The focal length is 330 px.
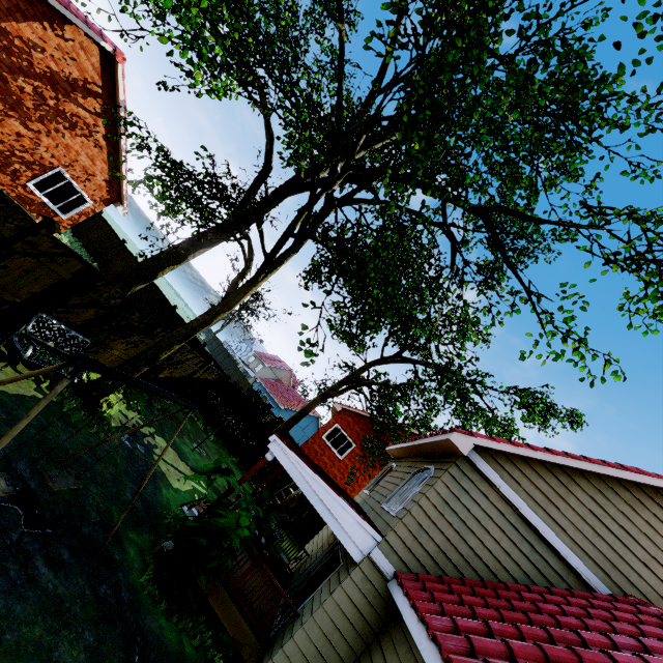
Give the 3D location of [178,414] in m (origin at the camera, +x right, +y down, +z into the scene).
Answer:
(-6.79, 3.71, 14.73)

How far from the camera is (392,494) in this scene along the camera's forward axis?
9.50 meters

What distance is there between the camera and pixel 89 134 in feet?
42.5

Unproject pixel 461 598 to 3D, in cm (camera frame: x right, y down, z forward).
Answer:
(220, 450, 560)

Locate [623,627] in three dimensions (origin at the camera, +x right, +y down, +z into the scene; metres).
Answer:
(4.45, 4.51, 5.06)

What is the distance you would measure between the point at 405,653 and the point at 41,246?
32.0ft

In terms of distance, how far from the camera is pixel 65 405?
741cm

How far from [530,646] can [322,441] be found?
19413 millimetres

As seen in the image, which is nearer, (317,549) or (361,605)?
(361,605)

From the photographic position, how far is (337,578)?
717 cm

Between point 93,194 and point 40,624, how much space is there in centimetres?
1603

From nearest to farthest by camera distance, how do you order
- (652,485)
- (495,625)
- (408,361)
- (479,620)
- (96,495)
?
(495,625), (479,620), (96,495), (652,485), (408,361)

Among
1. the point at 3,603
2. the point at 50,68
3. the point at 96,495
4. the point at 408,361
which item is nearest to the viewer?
the point at 3,603

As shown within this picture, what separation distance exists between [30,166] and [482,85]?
52.0 feet

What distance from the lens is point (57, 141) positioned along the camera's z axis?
12.4 meters

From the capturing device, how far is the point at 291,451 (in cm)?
765

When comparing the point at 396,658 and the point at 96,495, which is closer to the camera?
the point at 396,658

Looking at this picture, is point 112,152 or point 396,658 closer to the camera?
point 396,658

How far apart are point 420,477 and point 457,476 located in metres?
2.39

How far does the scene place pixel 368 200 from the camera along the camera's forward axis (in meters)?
10.3

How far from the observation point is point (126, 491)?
7234 mm

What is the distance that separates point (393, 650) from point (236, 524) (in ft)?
11.3

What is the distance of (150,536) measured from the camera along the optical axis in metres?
6.86
